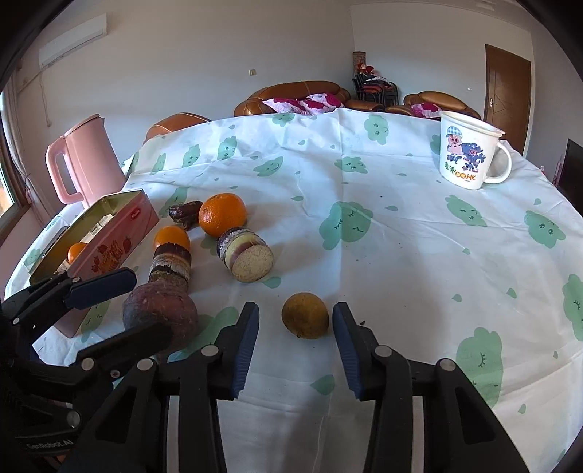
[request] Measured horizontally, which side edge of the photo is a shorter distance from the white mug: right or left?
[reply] right
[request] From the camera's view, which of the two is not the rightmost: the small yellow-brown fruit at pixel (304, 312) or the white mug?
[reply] the small yellow-brown fruit
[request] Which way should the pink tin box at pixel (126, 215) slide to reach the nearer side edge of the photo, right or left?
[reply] left
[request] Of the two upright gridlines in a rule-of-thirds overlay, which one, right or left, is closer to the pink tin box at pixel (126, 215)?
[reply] left
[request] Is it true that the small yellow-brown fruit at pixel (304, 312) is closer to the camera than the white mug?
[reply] yes
